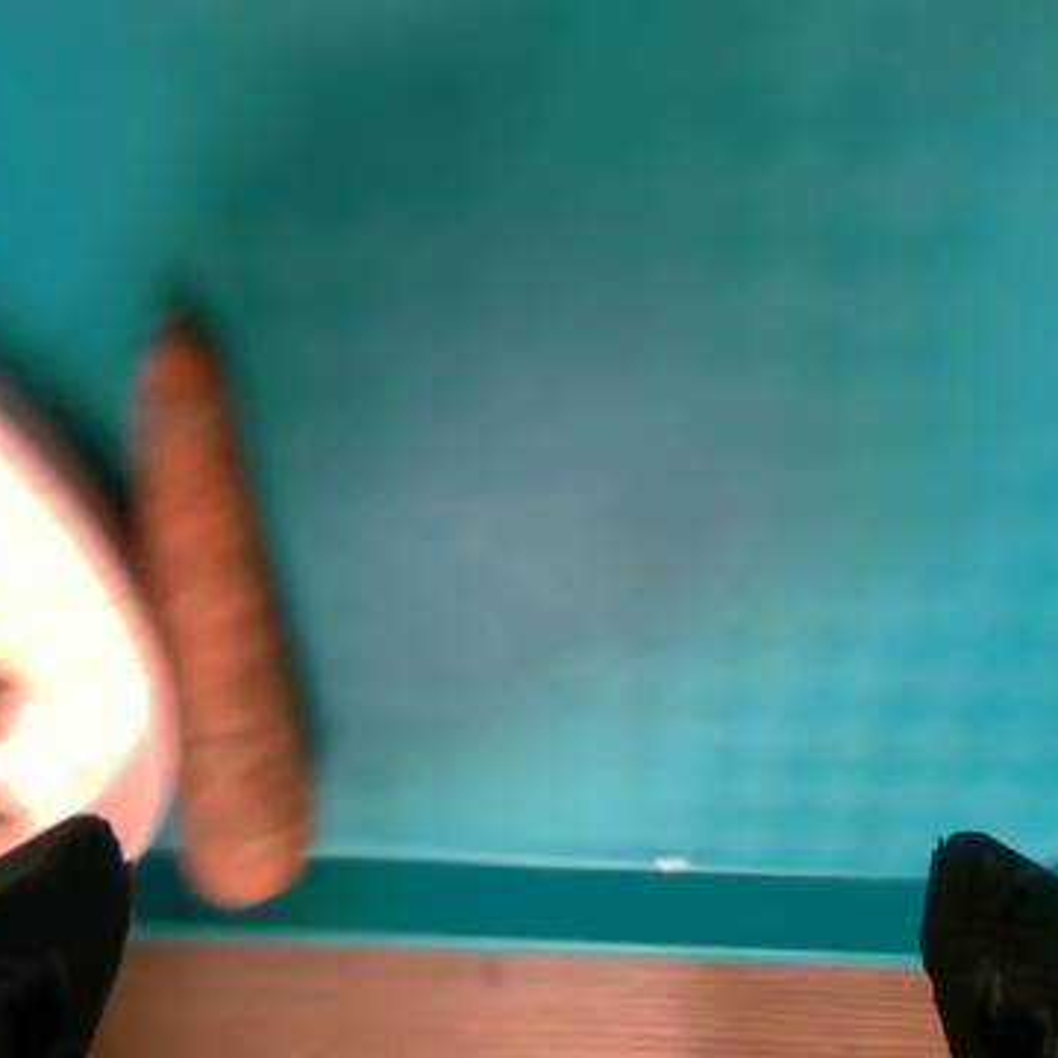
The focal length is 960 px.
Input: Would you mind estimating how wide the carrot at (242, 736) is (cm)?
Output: 2.0 cm
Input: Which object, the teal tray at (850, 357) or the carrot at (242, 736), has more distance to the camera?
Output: the carrot
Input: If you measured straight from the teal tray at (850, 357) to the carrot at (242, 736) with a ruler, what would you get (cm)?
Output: 13.1 cm
